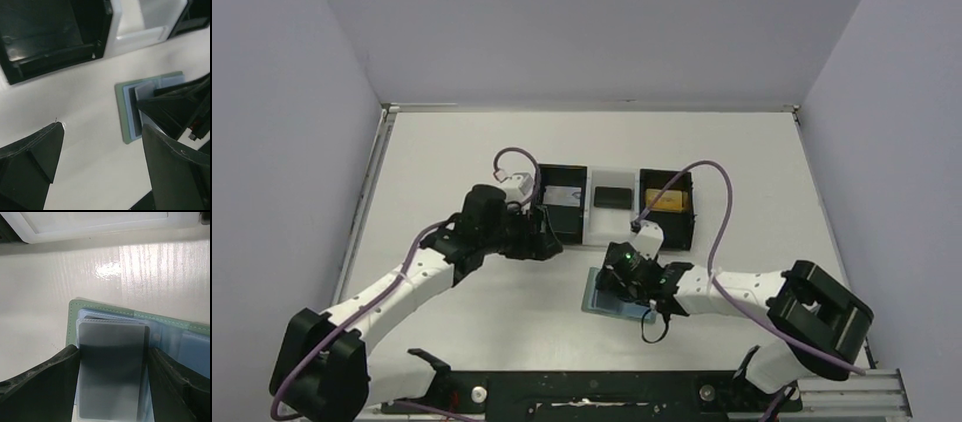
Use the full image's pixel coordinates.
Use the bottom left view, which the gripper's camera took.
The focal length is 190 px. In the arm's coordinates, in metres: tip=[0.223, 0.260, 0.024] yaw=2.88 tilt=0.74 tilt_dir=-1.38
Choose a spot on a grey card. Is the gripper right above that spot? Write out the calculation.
Grey card: pixel (111, 377)
Going straight down, the gripper lands at: (114, 351)
Gap right in the picture: about -0.001 m
Gap up in the picture: about -0.022 m
Picture right, in the arm's axes = (cos(yaw), sin(yaw)) = (cos(2.88), sin(2.88)) = (-0.966, 0.259)
Picture up, in the arm's axes = (-sin(yaw), cos(yaw)) = (-0.259, -0.966)
Move = gap right * picture right + gap up * picture up = -0.001 * (-0.966, 0.259) + (-0.022) * (-0.259, -0.966) = (0.007, 0.021) m
New position = tip + move = (0.223, 0.260) + (0.007, 0.021) = (0.230, 0.281) m
Length of the move = sqrt(0.007^2 + 0.021^2) = 0.022 m
Lined up (within 0.02 m)? 0.022 >= 0.02, so no
